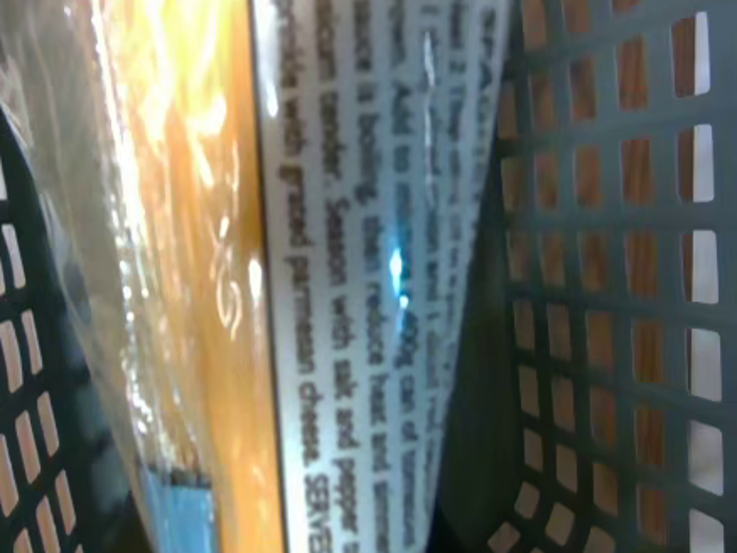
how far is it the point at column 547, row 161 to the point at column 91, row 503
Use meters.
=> approximately 0.264m
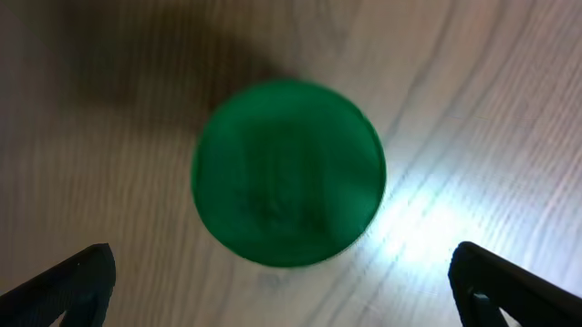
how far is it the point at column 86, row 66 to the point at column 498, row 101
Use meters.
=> approximately 0.242m
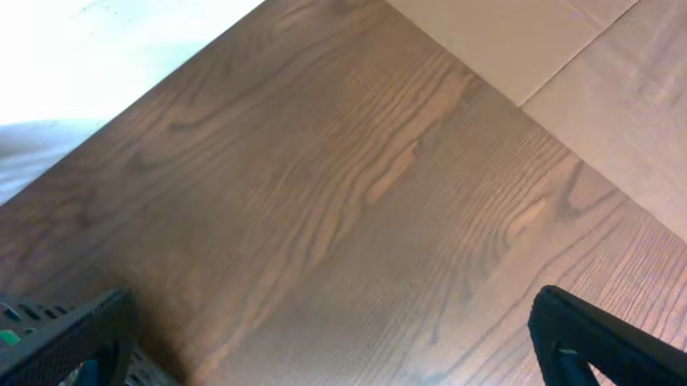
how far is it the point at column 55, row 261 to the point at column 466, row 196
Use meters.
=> approximately 0.557m
